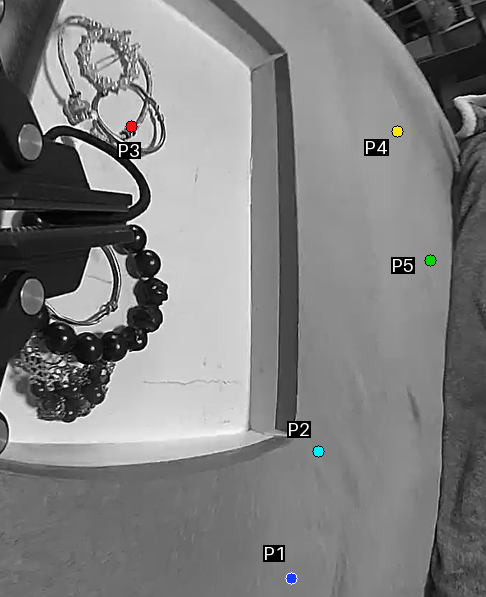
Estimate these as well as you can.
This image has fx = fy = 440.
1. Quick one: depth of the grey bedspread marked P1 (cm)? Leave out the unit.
32.2
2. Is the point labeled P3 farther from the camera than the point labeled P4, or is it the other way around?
point labeled P4
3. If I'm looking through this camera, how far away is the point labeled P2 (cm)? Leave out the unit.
36.8
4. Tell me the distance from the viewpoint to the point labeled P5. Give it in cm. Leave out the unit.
72.8
